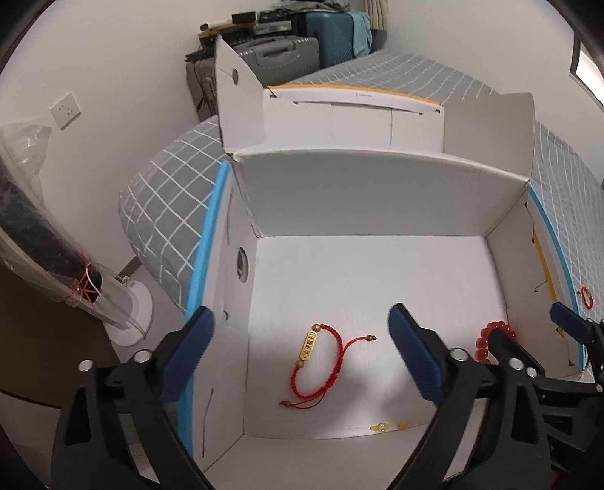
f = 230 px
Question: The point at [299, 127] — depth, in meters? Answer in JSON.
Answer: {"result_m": 0.358}

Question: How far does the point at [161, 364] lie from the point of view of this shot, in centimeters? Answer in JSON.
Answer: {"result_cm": 6.1}

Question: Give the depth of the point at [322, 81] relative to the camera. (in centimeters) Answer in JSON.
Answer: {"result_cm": 57.1}

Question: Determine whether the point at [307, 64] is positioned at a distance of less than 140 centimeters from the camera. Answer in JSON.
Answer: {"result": true}

